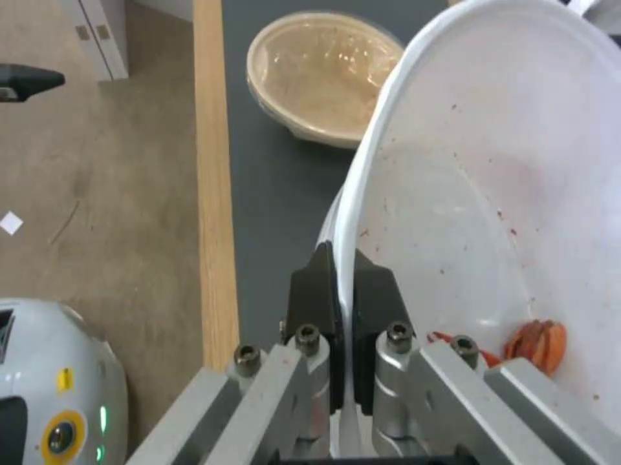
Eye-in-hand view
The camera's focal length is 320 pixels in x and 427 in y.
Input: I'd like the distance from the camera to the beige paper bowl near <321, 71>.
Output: roughly 42.5cm
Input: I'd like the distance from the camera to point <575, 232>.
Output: roughly 20.6cm
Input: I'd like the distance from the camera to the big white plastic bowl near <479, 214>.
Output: roughly 21.4cm
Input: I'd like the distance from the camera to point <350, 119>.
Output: roughly 41.1cm
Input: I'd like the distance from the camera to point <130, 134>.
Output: roughly 125.6cm
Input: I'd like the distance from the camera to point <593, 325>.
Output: roughly 20.2cm
